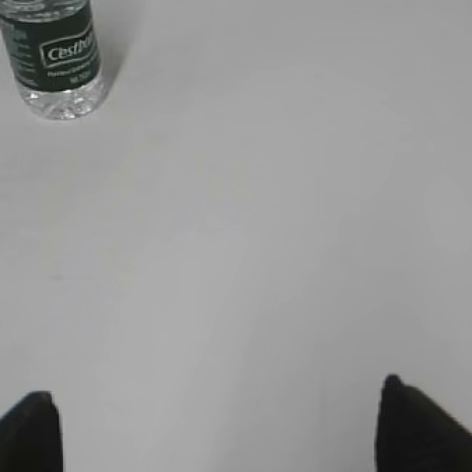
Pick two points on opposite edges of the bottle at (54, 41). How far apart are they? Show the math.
Real size ≈ 5.8 cm
Edge pixels: (7, 51), (95, 34)
Apparent size = √((95 − 7)² + (51 − 34)²) = 90 px
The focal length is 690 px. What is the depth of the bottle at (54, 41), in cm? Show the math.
Depth = focal length × real size / apparent size = 690 × 5.8 / 90 = 44.5 cm
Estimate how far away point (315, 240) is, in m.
0.430
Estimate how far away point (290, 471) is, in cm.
34.5
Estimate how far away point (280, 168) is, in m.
0.466
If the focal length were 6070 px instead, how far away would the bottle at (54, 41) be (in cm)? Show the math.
Depth = focal length × real size / apparent size = 6070 × 5.8 / 90 = 391.2 cm
